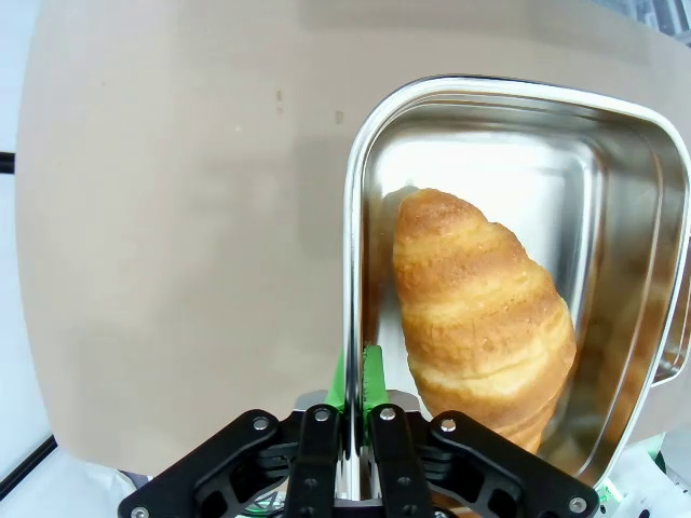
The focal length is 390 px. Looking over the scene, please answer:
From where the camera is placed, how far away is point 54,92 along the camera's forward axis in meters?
0.315

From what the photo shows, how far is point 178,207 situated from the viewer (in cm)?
34.7

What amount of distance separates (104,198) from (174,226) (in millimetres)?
86

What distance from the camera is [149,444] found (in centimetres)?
38.8

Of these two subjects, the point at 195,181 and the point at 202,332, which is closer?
the point at 195,181

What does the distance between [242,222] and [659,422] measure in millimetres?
653

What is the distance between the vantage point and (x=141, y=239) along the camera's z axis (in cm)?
35.0

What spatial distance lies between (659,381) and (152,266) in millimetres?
600

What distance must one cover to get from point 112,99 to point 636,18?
63.1cm

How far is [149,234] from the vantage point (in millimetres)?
349

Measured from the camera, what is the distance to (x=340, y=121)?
1.121 feet

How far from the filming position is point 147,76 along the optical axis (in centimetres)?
32.2

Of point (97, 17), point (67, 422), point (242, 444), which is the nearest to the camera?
point (242, 444)

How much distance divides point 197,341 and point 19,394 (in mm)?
1094

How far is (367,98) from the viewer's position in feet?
1.112

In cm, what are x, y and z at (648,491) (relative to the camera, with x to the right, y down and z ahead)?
(57.4, 43.0, 48.4)

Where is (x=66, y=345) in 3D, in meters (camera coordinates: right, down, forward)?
(-0.320, 0.093, 0.364)

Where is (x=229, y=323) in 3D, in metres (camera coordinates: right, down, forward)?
(-0.113, 0.057, 0.368)

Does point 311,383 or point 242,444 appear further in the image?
point 311,383

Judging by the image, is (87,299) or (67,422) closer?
(87,299)

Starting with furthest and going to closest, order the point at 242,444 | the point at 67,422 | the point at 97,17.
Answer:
the point at 67,422 → the point at 97,17 → the point at 242,444

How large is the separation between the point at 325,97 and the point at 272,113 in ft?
0.166

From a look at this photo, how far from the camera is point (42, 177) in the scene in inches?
13.01
